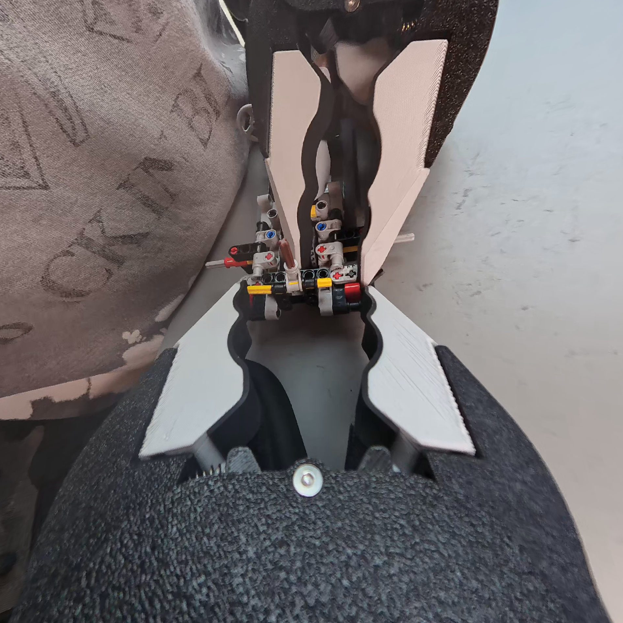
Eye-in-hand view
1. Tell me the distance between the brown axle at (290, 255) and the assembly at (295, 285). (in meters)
0.016 m.
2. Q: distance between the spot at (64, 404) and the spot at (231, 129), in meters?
0.242 m.
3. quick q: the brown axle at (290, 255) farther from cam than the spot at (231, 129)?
No.
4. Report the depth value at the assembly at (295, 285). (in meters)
0.140 m.
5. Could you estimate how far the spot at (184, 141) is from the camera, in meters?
0.174 m.
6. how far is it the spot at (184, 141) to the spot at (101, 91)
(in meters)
0.047 m.
